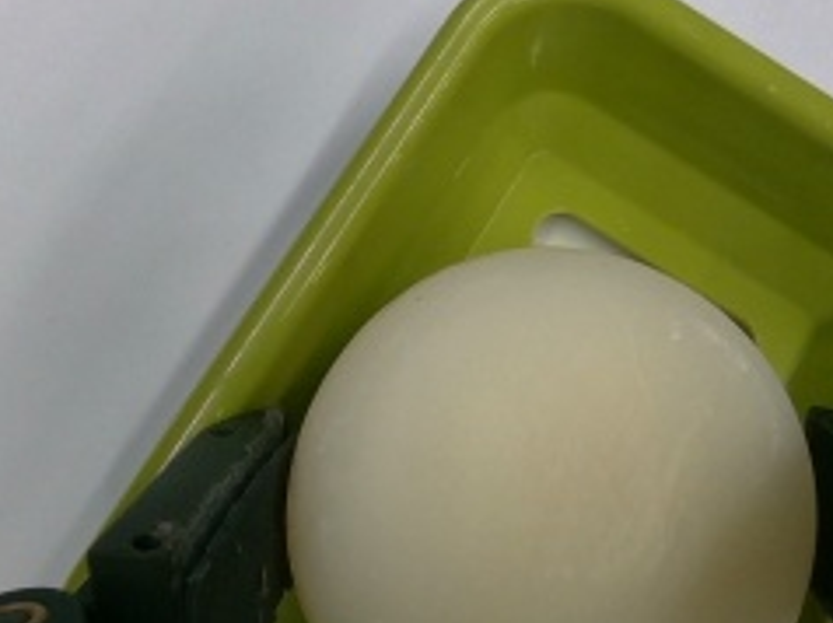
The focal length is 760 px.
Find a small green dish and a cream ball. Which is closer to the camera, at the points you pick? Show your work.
Small green dish: at (589, 120), depth ≈ 12.6 cm
Cream ball: at (554, 484), depth ≈ 7.6 cm
Depths: 7.6 < 12.6
Closer: cream ball
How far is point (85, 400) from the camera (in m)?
0.13
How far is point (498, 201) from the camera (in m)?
0.13
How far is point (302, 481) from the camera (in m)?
0.08
